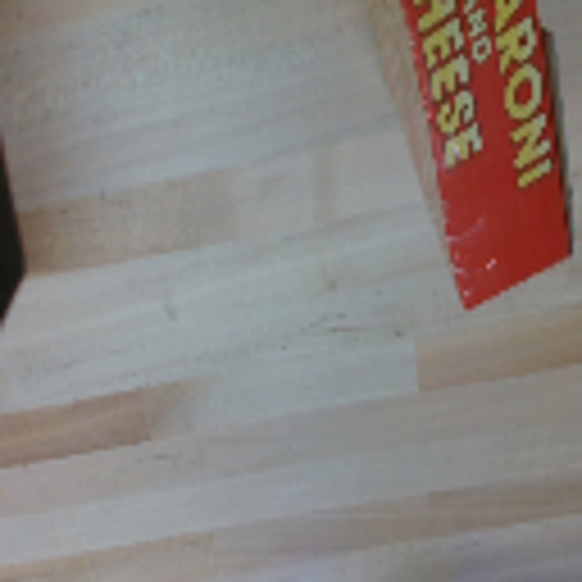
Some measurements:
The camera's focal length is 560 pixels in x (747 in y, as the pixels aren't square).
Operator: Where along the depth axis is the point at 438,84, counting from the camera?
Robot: 0.159 m
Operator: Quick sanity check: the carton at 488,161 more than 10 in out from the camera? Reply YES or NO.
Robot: NO
